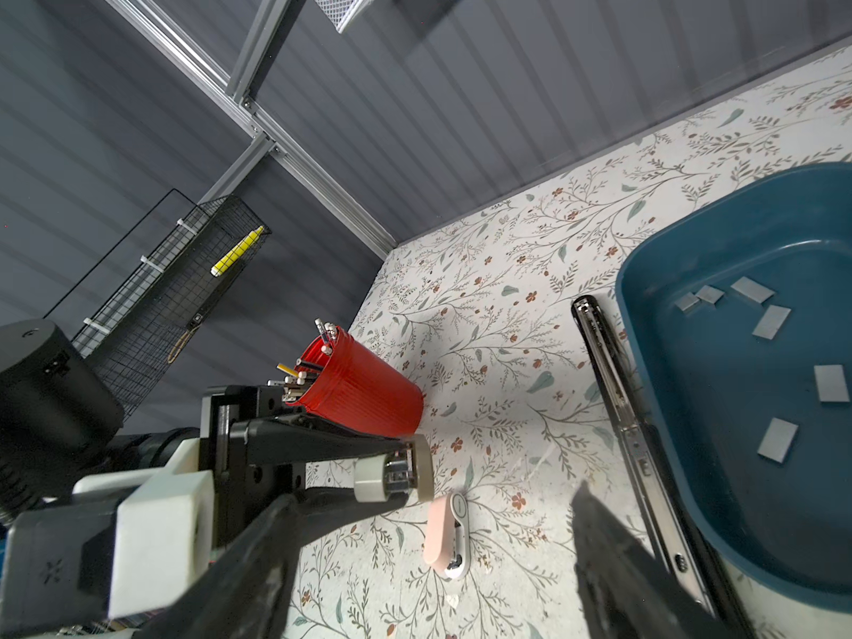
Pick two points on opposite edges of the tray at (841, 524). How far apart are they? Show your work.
True size ≈ 25.4 cm
Opposite edges: (791, 170), (791, 597)
Size in the image = 597 - 170 = 427 px
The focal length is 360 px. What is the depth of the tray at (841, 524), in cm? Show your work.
Depth = focal length * true size / size in the image = 360 * 25.4 / 427 = 21.4 cm
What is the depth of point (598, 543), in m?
0.079
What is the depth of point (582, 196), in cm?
51.5
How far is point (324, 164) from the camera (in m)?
0.859
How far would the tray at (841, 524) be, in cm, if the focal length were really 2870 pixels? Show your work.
Depth = focal length * true size / size in the image = 2870 * 25.4 / 427 = 170.7 cm
